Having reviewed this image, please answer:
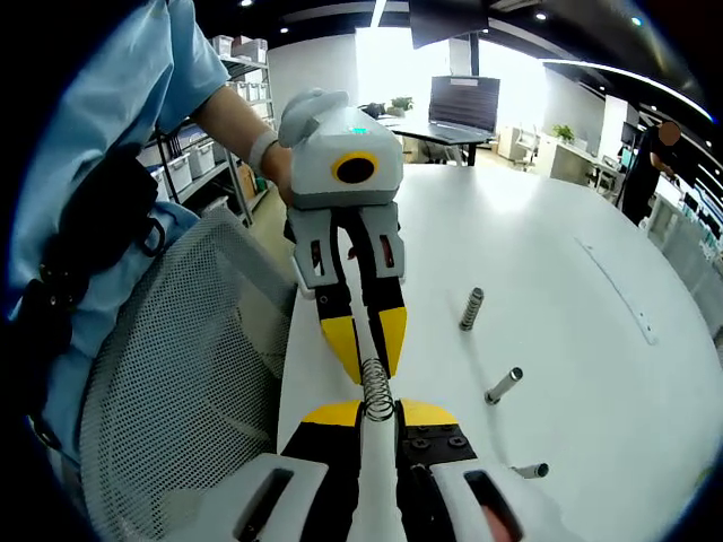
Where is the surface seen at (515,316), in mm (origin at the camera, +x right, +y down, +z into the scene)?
(185, 39, 268)

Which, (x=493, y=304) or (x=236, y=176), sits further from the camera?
(x=236, y=176)

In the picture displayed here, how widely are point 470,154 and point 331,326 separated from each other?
955 millimetres

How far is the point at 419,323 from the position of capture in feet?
0.895

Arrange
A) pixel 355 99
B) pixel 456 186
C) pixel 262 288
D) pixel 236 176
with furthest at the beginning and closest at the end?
pixel 355 99, pixel 236 176, pixel 456 186, pixel 262 288

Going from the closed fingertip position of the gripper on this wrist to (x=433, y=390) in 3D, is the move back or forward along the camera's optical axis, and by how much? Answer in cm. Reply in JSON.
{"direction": "forward", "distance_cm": 9.0}

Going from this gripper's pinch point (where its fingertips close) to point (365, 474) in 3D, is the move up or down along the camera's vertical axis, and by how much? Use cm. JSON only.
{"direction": "down", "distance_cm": 10.1}

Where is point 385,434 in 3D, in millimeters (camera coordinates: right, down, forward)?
(13, 134, 187)

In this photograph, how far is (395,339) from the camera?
0.163m

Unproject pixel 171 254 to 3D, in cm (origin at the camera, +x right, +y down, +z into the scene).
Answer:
(-20.6, -3.3, 18.1)

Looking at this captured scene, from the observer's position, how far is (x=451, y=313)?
281 mm

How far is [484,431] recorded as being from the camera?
6.99 inches

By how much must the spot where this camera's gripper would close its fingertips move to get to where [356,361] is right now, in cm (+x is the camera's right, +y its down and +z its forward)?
(-1.4, -1.2, 2.8)

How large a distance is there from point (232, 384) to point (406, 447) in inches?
8.61

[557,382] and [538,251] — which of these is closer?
[557,382]

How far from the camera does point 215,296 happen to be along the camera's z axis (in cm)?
22.8

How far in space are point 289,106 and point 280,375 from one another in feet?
0.930

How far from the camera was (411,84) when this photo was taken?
280.5cm

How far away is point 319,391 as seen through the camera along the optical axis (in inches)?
8.63

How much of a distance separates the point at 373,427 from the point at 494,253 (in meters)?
0.319

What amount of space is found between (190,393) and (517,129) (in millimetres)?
4565

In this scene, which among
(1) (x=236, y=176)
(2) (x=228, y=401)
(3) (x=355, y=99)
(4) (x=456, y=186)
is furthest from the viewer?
(3) (x=355, y=99)

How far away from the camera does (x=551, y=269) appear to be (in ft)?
1.074

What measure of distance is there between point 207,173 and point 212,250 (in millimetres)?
1701

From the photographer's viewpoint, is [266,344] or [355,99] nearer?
[266,344]

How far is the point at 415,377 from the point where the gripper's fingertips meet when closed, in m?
0.112

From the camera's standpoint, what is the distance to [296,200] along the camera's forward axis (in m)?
0.153
